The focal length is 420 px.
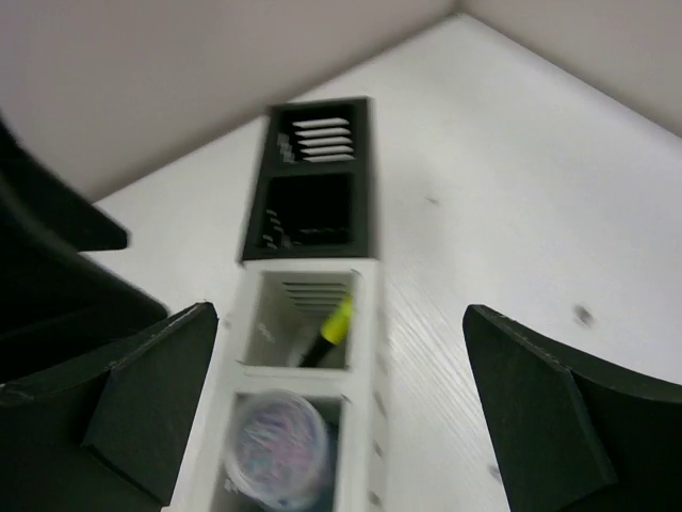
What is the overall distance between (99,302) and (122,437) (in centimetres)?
10.4

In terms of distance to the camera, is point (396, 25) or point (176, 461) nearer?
point (176, 461)

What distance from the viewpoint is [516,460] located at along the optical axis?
0.105 m

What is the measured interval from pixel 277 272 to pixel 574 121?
0.443m

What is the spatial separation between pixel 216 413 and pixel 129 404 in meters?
0.192

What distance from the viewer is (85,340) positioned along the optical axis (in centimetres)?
18.0

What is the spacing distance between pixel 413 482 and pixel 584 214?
32.7 centimetres

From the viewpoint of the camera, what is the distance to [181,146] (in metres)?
0.631

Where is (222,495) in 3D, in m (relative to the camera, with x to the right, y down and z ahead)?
(-0.069, 0.144, 0.248)

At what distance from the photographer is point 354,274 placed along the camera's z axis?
0.309 metres

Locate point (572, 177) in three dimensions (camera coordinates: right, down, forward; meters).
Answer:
(0.272, -0.089, 0.482)

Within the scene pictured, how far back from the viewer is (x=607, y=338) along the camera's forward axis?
0.380 meters

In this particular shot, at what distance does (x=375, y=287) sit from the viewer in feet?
0.979

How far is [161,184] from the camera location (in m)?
0.583

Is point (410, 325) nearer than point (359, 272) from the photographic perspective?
No

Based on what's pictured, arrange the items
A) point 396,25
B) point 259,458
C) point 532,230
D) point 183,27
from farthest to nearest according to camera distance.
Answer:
point 396,25
point 183,27
point 532,230
point 259,458

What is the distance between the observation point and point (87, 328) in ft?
0.582

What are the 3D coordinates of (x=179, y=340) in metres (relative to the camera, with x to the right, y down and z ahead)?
(-0.045, 0.025, 0.119)

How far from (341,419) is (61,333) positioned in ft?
0.535

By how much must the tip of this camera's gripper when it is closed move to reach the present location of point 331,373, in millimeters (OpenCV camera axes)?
(-3, 56, 120)

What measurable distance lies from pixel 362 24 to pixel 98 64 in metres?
0.381

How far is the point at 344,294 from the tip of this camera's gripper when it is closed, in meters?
0.188

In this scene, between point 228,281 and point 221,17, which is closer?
point 228,281

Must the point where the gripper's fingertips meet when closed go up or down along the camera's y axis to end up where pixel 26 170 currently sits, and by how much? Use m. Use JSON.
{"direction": "up", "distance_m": 0.066}

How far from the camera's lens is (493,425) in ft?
0.398

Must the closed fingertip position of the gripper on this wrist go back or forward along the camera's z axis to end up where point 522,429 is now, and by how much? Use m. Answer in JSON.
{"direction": "back", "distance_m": 0.048}

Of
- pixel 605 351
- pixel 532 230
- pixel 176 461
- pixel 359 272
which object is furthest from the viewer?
pixel 532 230
